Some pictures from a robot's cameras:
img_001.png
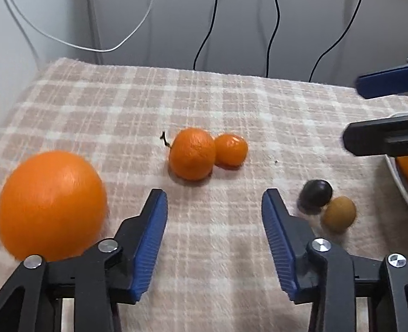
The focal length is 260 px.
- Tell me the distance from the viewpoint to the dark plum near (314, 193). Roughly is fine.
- ~177 mm.
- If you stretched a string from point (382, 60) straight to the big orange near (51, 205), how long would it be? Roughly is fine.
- ~632 mm.
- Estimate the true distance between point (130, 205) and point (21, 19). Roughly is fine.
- ~236 mm.
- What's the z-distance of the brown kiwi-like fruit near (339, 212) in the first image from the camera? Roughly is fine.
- ~166 mm.
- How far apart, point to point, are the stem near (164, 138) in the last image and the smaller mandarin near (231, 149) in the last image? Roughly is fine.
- ~58 mm.
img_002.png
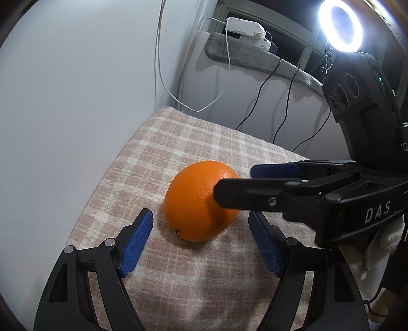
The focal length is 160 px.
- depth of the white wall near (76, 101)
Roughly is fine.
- ~77 mm.
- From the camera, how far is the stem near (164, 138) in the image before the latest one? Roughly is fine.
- ~217 mm.
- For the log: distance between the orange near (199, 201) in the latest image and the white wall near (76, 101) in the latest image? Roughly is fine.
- ~114 mm.
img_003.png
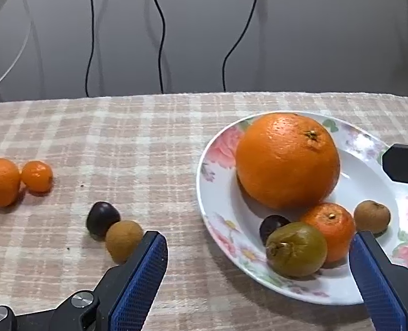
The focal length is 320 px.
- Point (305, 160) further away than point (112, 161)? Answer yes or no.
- No.
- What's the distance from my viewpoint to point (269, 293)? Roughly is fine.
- ~183 mm.
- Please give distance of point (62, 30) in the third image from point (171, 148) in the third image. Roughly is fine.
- ~325 mm.
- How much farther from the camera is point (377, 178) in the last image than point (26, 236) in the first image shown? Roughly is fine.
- 128 mm.
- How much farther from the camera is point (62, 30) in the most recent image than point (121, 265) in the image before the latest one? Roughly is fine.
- 379 mm.
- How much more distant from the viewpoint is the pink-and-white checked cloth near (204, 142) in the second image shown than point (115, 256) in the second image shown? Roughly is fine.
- ~179 mm.
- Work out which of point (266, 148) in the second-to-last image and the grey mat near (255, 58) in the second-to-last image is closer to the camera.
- Point (266, 148) in the second-to-last image.
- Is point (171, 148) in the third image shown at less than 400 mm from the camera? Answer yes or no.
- Yes.
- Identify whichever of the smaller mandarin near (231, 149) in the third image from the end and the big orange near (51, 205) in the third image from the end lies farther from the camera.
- The smaller mandarin.
